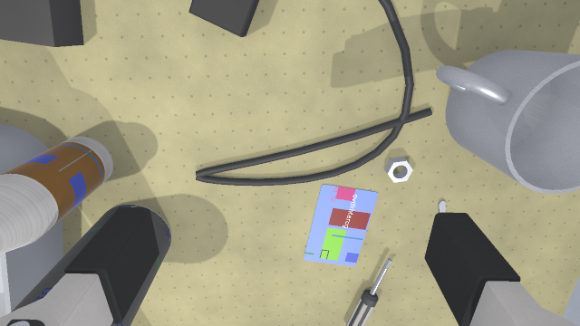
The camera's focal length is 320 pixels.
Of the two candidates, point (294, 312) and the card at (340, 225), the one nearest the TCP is the card at (340, 225).
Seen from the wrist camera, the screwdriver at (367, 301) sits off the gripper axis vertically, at 20 cm down.
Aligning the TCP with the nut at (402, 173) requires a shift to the right.
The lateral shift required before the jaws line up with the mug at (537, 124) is 21 cm to the right.
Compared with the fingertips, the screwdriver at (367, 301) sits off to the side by 8 cm to the right.
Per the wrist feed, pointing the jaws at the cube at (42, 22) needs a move up.
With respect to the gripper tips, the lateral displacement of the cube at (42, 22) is 16 cm to the left.
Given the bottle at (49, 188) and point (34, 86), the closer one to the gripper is the bottle at (49, 188).
